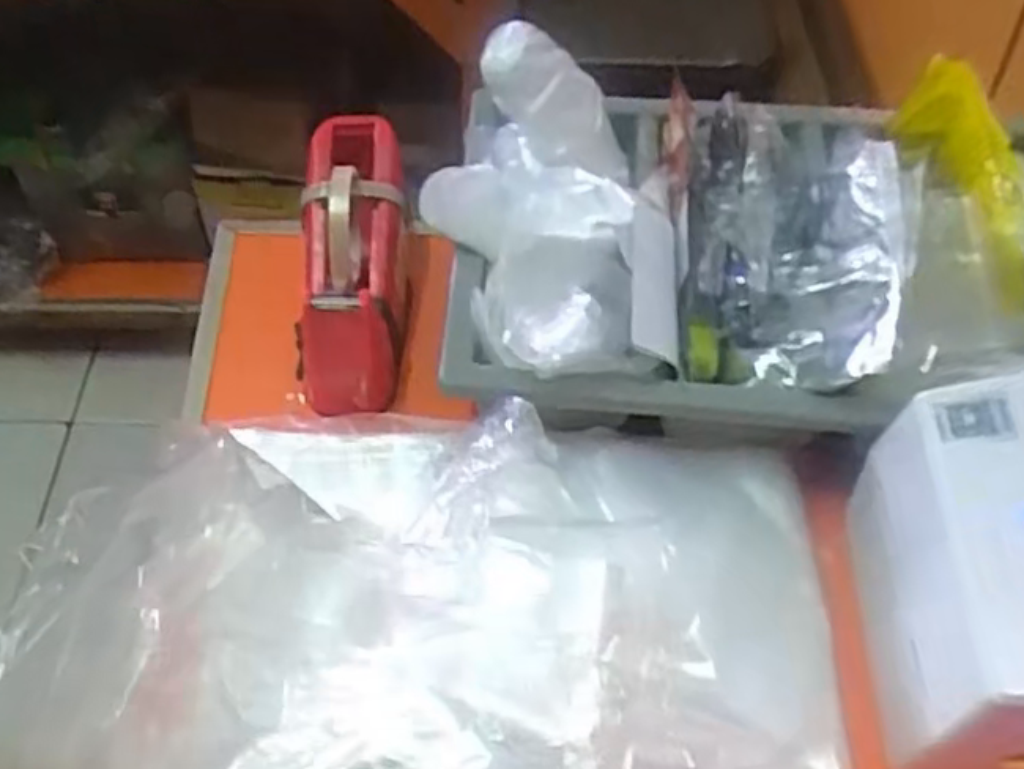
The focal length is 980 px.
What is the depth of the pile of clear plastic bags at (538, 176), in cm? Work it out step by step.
Edge pixels: (505, 22), (557, 373)
Real size ≈ 22.8 cm
Apparent size = √((557 - 505)² + (373 - 22)²) = 355 px
Depth = focal length × real size / apparent size = 980 × 22.8 / 355 = 62.9 cm
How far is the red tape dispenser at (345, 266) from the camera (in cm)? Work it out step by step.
Edge pixels: (353, 114), (353, 413)
Real size ≈ 20.6 cm
Apparent size = 413 - 114 = 299 px
Depth = focal length × real size / apparent size = 980 × 20.6 / 299 = 67.5 cm
